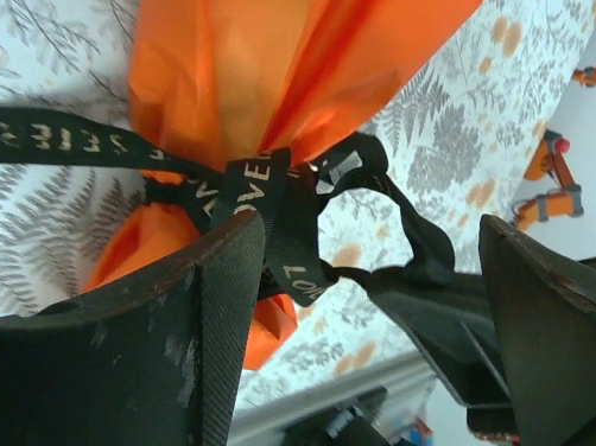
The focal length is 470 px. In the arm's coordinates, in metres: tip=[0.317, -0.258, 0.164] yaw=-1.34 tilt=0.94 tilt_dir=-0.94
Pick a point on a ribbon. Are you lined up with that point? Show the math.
Ribbon: pixel (270, 190)
Spot straight below the gripper: (183, 125)
Error right in the picture ≈ 0.001 m
Error up in the picture ≈ -0.012 m
Picture right, in the arm's axes = (cos(yaw), sin(yaw)) = (cos(-1.34), sin(-1.34)) = (0.229, -0.973)
Picture up, in the arm's axes = (-sin(yaw), cos(yaw)) = (0.973, 0.229)
Move = error right · picture right + error up · picture up = 0.001 · (0.229, -0.973) + (-0.012) · (0.973, 0.229) = (-0.011, -0.004) m
Target = tip + move = (0.317, -0.258) + (-0.011, -0.004) = (0.306, -0.262) m
Length of the move = √((-0.011)² + (-0.004)²) = 0.012 m
Lined up (within 0.02 m)? 0.012 < 0.02, so yes
